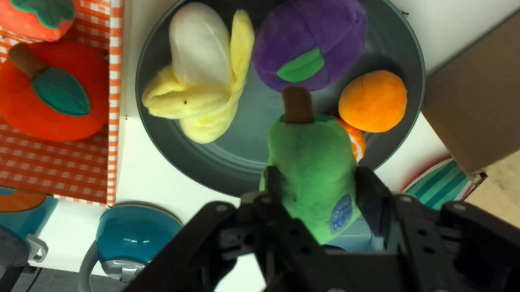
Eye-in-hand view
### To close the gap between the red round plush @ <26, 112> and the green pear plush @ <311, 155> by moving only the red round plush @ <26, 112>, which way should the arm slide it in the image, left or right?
right

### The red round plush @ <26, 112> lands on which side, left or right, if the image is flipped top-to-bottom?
left

